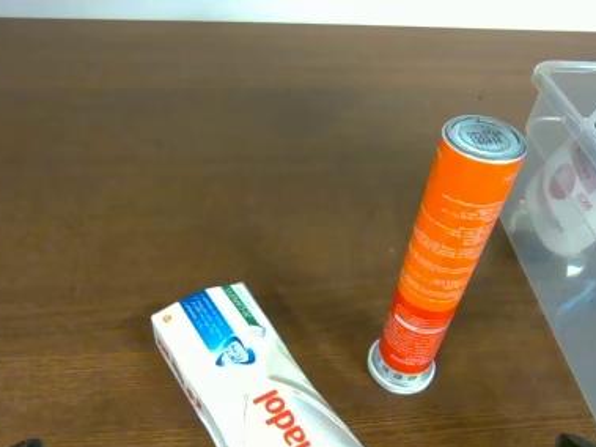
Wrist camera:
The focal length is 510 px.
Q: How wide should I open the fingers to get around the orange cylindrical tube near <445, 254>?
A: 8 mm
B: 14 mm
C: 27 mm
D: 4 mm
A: C: 27 mm
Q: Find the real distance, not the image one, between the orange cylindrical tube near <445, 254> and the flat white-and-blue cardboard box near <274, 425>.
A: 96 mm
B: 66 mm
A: A: 96 mm
